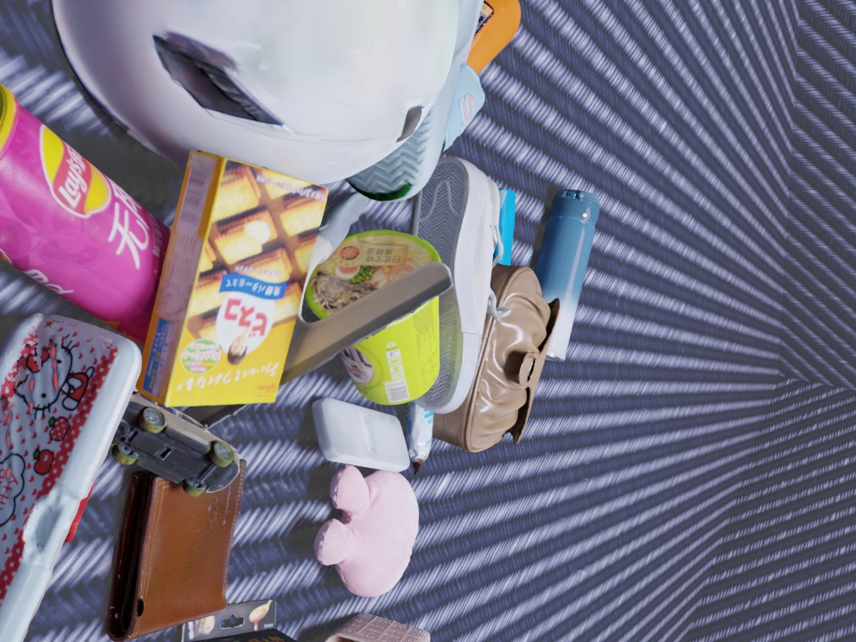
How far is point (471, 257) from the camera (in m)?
0.749
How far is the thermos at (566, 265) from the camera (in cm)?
103.5
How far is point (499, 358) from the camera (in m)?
0.833
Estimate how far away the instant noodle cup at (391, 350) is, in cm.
69.2
